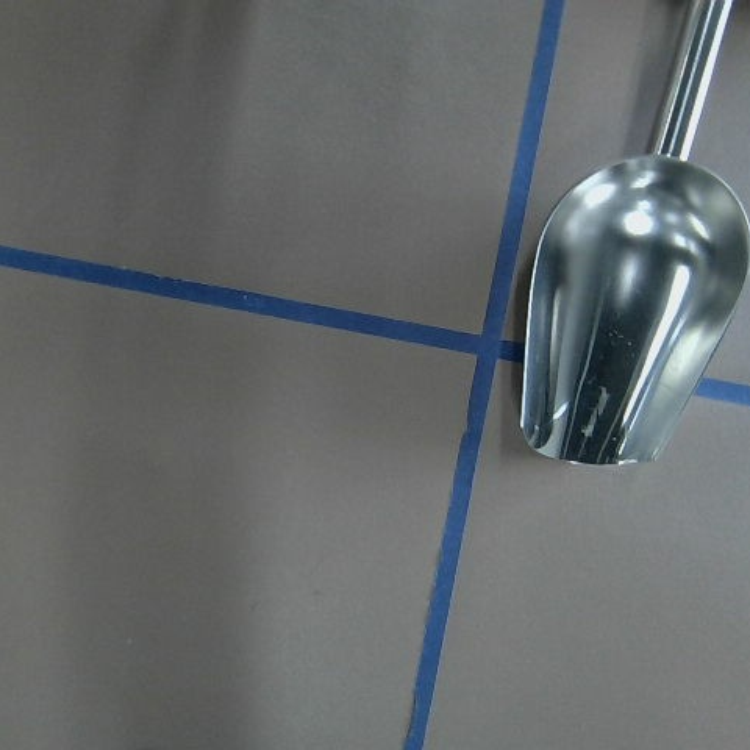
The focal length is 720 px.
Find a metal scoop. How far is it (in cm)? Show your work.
Location: (644, 246)
Edge pixels: (569, 193), (743, 280)
Apparent size = sqrt((743 - 569)^2 + (280 - 193)^2) = 195 px
True size: about 8.9 cm
Distance = focal length * true size / apparent size = 720 * 8.9 / 195 = 32.9 cm
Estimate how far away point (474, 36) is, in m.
0.364
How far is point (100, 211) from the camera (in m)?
0.362
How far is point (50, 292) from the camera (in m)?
0.362
